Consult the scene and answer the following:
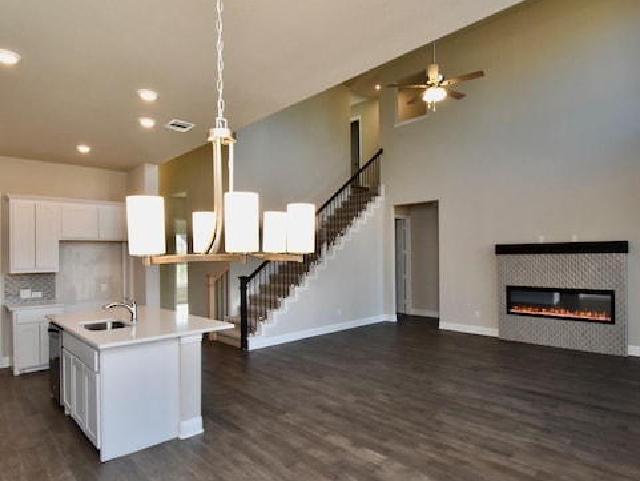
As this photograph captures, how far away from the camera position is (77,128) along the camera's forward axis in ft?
15.2

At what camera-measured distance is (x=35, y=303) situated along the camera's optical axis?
18.8 ft

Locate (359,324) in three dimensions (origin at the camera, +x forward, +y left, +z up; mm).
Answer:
(8060, -796, -1678)

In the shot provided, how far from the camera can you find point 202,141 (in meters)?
5.38

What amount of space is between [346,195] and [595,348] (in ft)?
18.4

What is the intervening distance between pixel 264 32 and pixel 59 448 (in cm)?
349

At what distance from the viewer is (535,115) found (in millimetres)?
6639

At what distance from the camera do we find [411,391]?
14.3 ft

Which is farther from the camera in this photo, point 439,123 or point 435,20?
point 439,123

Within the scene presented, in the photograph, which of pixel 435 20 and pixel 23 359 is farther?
pixel 23 359

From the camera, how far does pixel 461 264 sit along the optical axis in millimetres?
7521

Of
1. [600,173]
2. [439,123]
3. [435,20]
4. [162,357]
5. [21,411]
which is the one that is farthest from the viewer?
[439,123]

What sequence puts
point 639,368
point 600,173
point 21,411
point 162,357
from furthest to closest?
point 600,173
point 639,368
point 21,411
point 162,357

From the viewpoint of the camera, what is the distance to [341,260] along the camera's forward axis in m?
7.80

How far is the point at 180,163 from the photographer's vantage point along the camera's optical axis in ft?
28.5

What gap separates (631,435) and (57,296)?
707 cm

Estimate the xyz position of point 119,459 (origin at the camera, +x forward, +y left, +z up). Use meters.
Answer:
(3.00, 1.50, -1.63)

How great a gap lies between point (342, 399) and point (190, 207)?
552cm

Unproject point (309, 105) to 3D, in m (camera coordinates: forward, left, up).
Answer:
(8.94, 0.23, 2.94)

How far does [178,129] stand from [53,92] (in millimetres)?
1331

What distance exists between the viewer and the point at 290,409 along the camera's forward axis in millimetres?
3888

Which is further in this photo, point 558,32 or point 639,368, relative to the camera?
point 558,32

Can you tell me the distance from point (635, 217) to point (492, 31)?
12.9 feet
